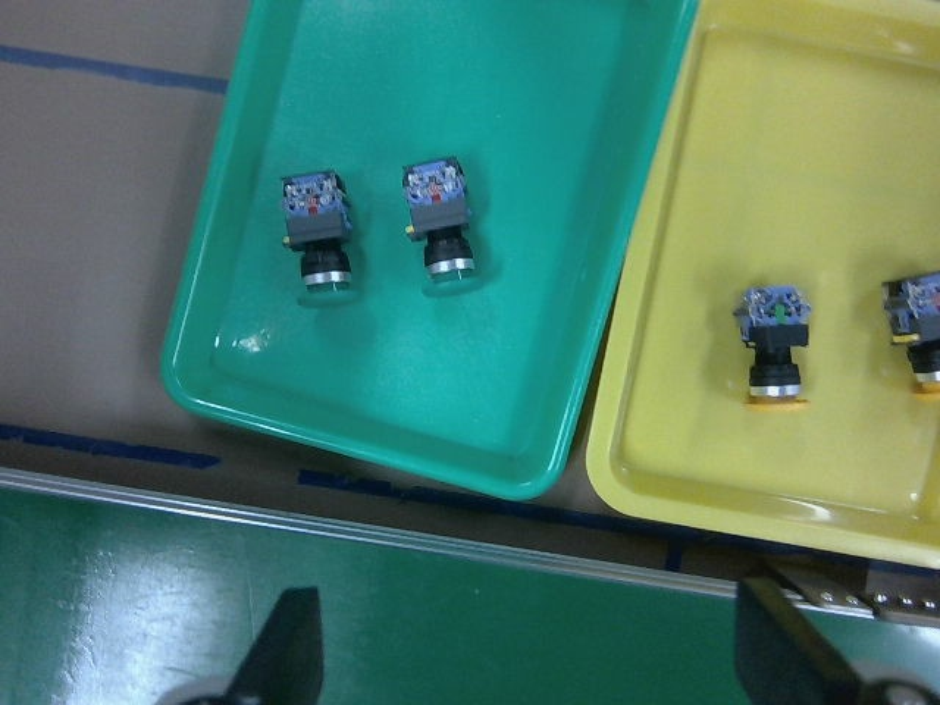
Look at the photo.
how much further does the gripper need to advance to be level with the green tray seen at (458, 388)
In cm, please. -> 27.3 centimeters.
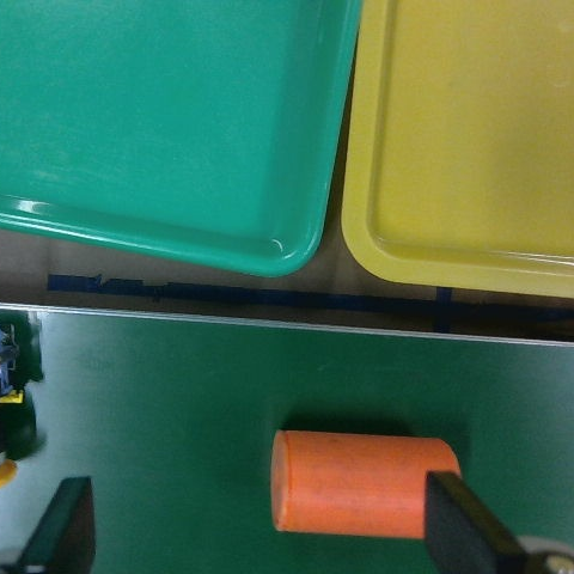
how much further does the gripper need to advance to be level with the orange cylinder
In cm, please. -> 9.0 centimeters.
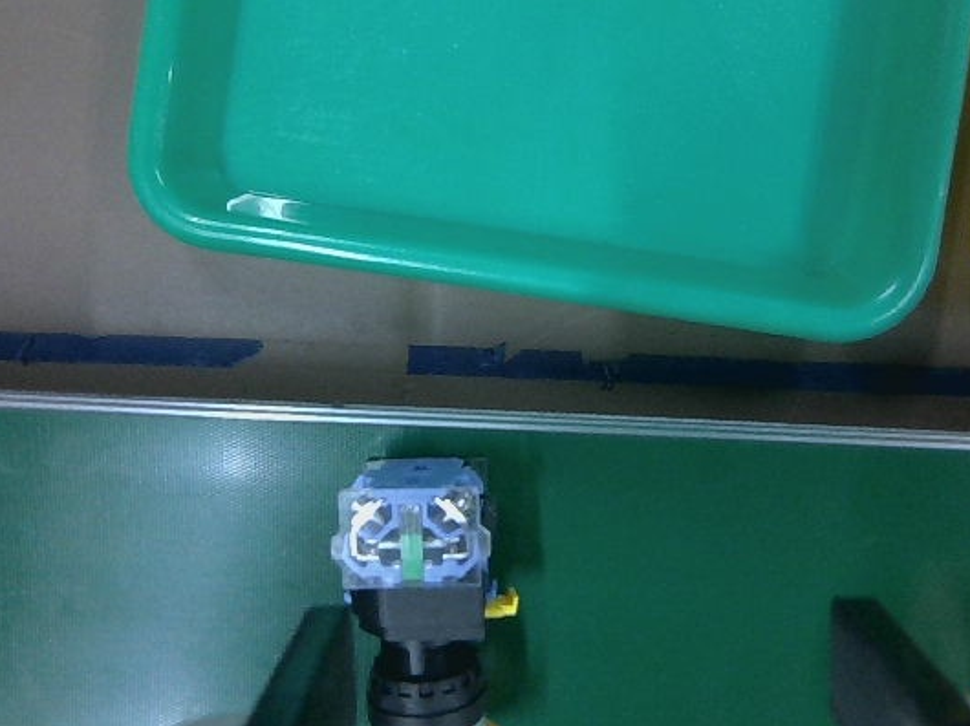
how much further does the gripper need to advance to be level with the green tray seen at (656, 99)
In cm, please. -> 13.4 centimeters.
